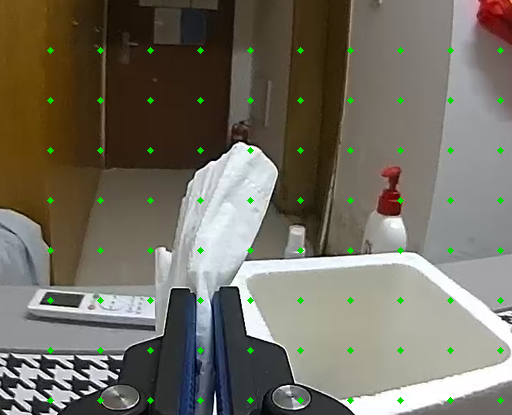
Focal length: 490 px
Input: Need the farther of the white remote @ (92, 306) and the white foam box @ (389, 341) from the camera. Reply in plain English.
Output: The white remote is further.
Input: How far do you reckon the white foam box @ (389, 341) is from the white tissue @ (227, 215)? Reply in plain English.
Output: Best guess: 0.30 metres.
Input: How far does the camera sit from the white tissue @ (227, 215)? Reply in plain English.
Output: Somewhere near 0.14 metres.
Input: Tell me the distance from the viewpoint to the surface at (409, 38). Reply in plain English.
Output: The camera is 1.70 metres from the surface at (409, 38).
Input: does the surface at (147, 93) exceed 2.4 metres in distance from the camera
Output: Yes
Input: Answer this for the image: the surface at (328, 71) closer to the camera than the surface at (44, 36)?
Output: No
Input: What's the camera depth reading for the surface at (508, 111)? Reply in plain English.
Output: Its depth is about 1.59 metres.
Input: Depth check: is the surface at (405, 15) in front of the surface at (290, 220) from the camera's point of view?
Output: Yes
